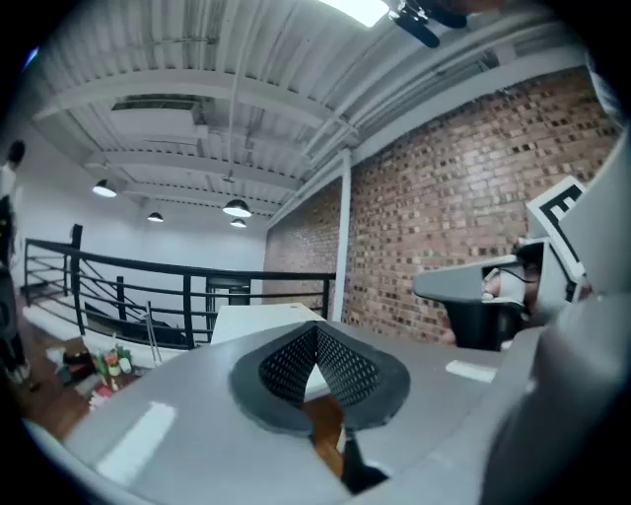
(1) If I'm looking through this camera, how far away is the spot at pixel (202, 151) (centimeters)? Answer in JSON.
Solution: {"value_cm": 212.3}
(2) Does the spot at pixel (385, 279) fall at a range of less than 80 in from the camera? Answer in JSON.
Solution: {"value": true}
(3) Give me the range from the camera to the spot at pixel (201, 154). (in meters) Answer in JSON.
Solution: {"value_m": 2.194}
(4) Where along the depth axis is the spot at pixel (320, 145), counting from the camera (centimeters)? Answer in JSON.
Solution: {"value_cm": 198.8}
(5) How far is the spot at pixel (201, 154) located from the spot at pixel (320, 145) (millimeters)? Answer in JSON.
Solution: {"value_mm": 2342}
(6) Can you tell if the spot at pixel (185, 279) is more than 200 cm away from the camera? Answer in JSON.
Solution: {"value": false}
